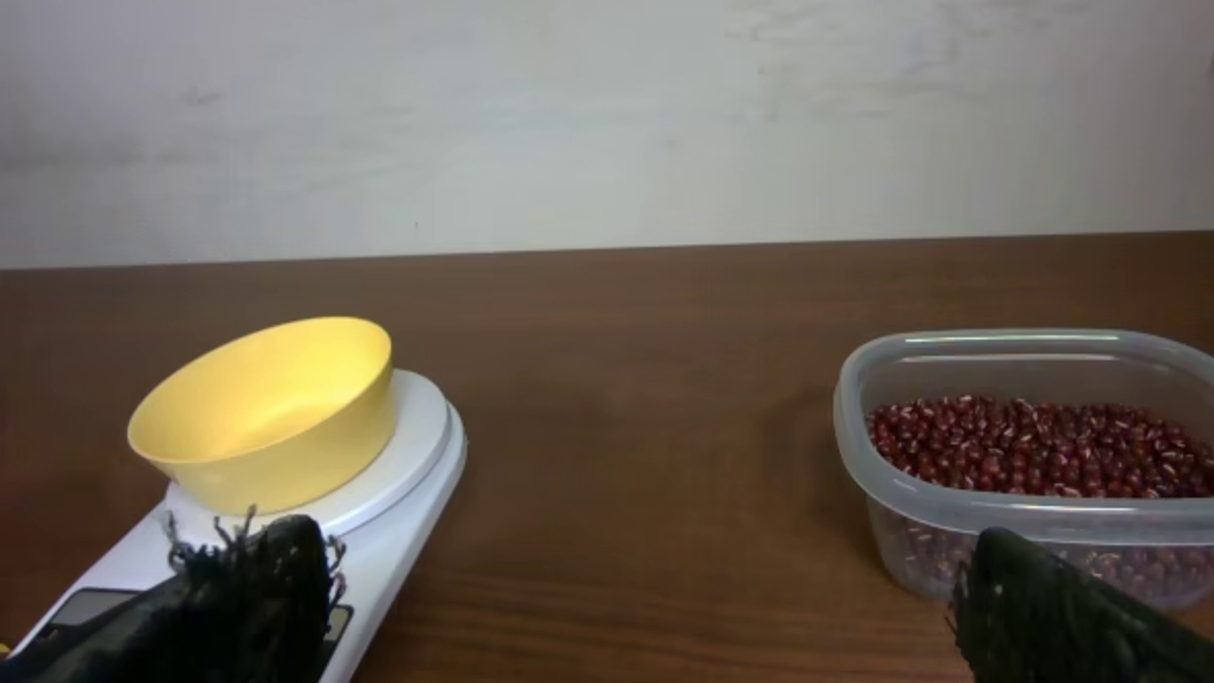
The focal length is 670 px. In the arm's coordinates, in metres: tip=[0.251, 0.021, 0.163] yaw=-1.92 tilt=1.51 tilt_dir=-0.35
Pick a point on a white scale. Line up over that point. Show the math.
White scale: pixel (381, 511)
Where the gripper would land: below the image
Gap right in the image ≈ -0.147 m
Gap up in the image ≈ 0.167 m
Image right, in the arm's axes = (cos(yaw), sin(yaw)) = (cos(-1.92), sin(-1.92)) = (-0.342, -0.940)
Image up, in the arm's axes = (-sin(yaw), cos(yaw)) = (0.940, -0.342)
Move = gap right × image right + gap up × image up = -0.147 × (-0.342, -0.940) + 0.167 × (0.940, -0.342) = (0.207, 0.081) m
New position = tip + move = (0.251, 0.021) + (0.207, 0.081) = (0.458, 0.102) m
Length of the move = √(0.207² + 0.081²) = 0.222 m
Lined up before the move (within 0.02 m)? 0.222 ≥ 0.02, so no
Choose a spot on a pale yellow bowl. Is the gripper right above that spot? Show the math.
Pale yellow bowl: pixel (262, 424)
Where the gripper would land: below the image
Gap right in the image ≈ -0.232 m
Gap up in the image ≈ 0.226 m
Image right, in the arm's axes = (cos(yaw), sin(yaw)) = (cos(-1.92), sin(-1.92)) = (-0.342, -0.940)
Image up, in the arm's axes = (-sin(yaw), cos(yaw)) = (0.940, -0.342)
Move = gap right × image right + gap up × image up = -0.232 × (-0.342, -0.940) + 0.226 × (0.940, -0.342) = (0.292, 0.141) m
New position = tip + move = (0.251, 0.021) + (0.292, 0.141) = (0.543, 0.162) m
Length of the move = √(0.292² + 0.141²) = 0.324 m
Lined up (within 0.02 m)? 0.324 ≥ 0.02, so no
